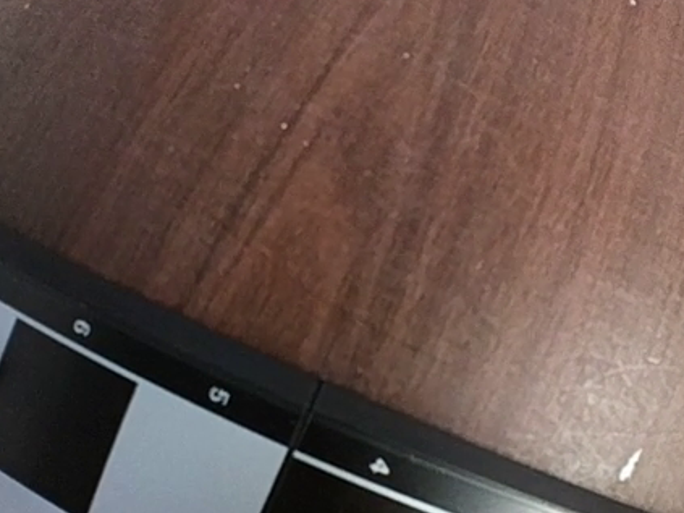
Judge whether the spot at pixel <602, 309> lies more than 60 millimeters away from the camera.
yes

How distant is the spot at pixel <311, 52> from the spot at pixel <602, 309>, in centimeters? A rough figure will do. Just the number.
10

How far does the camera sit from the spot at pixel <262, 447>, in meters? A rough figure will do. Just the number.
0.10

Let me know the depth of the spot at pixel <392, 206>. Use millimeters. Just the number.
123

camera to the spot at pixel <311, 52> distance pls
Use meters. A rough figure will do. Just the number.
0.13

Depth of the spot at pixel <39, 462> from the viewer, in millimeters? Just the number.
94

